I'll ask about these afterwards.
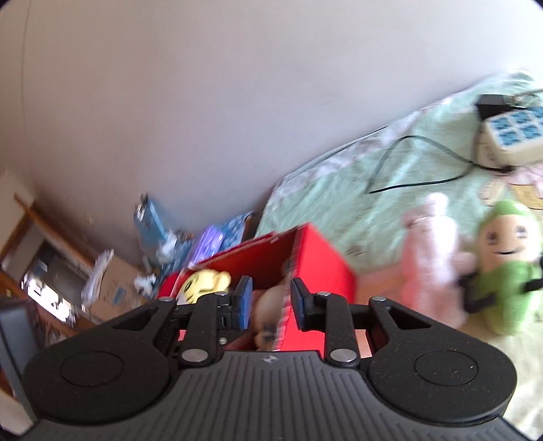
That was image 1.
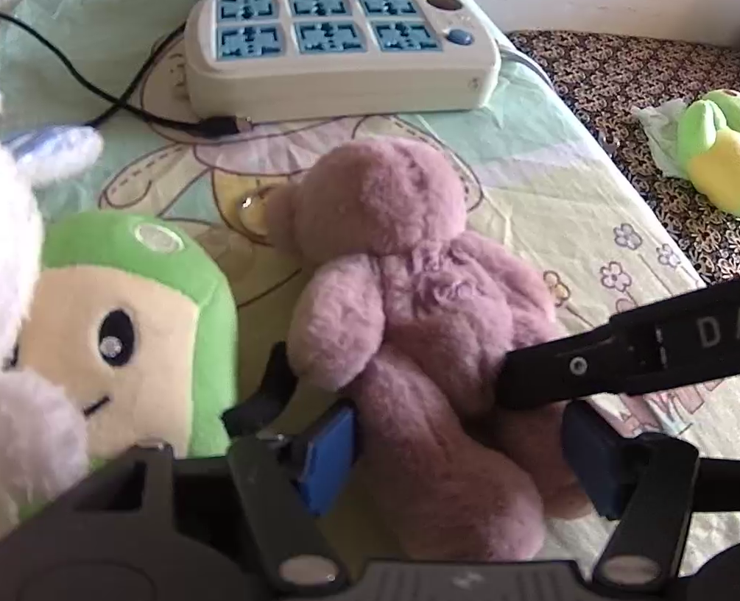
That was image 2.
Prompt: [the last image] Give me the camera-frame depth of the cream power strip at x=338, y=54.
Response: About 248 millimeters.

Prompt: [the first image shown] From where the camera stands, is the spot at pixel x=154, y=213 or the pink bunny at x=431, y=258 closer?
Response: The pink bunny at x=431, y=258.

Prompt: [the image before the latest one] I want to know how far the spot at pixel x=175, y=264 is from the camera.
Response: About 1018 millimeters.

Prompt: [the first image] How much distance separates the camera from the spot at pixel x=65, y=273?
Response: About 2904 millimeters.

